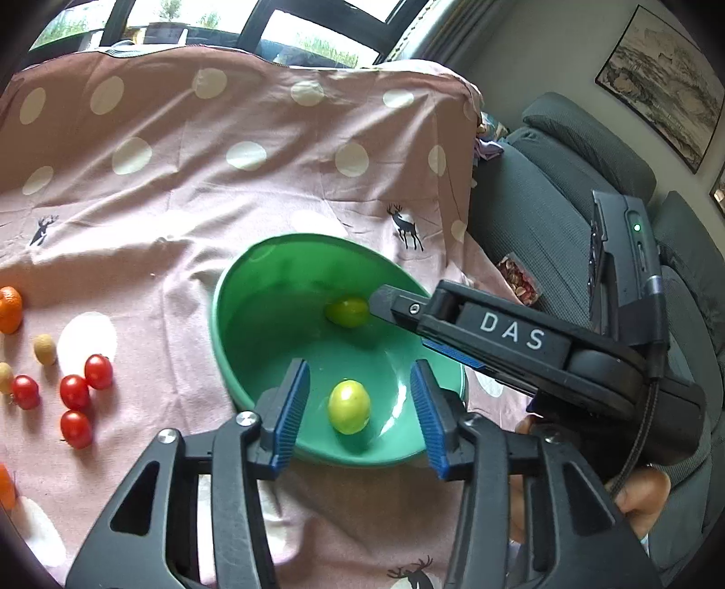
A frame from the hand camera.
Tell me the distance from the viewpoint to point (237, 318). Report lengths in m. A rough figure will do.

Somewhere near 0.22 meters.

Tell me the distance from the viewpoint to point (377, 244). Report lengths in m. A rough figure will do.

Somewhere near 0.45 meters.

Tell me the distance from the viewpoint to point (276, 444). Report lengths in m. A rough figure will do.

Somewhere near 0.07 meters.

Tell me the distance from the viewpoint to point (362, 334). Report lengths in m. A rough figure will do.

Somewhere near 0.30 meters.

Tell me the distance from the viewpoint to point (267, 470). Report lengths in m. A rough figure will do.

Somewhere near 0.06 meters.

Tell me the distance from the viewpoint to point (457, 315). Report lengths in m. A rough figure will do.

Somewhere near 0.09 meters.

